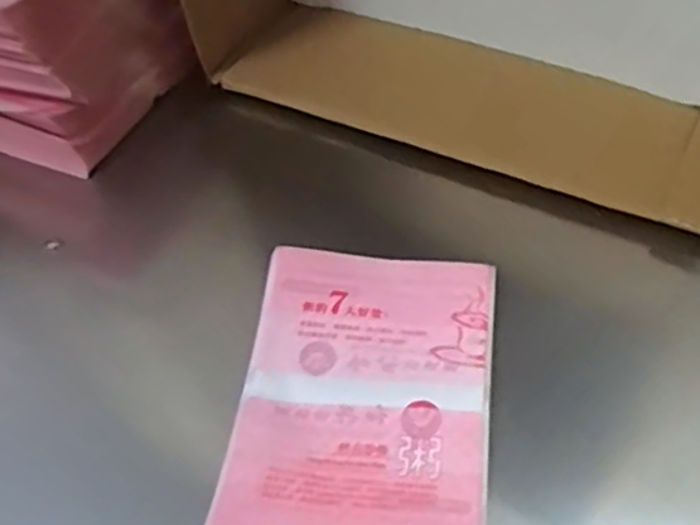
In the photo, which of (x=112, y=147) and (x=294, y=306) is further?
(x=112, y=147)

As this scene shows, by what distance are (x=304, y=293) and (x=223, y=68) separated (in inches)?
8.16

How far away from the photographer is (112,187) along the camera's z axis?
0.580 m

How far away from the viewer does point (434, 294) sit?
0.422m

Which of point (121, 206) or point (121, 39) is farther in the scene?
point (121, 206)

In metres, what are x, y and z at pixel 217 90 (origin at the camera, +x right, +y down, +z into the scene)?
(-0.093, -0.121, 0.550)

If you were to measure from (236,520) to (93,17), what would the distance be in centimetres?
32.0

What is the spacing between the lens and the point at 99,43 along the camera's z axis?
500 millimetres

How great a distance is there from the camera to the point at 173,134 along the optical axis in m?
0.564

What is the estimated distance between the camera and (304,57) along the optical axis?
584 mm

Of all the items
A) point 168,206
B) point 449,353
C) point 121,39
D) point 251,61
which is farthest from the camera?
point 168,206

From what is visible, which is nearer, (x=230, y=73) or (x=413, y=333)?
(x=413, y=333)

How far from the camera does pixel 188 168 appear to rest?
615 mm

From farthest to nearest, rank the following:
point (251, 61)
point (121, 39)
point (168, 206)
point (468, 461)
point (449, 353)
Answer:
point (168, 206) → point (251, 61) → point (121, 39) → point (449, 353) → point (468, 461)

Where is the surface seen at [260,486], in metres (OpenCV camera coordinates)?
(-0.041, 0.104, 0.363)

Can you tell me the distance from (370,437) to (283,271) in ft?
0.351

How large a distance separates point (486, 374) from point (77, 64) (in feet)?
1.038

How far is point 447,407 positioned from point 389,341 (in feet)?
0.165

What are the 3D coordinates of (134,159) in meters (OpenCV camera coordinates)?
(-0.153, -0.073, 0.561)

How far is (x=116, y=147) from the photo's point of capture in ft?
1.750

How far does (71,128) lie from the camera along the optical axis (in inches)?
19.93

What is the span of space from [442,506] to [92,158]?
0.324 m

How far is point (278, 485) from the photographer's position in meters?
0.364
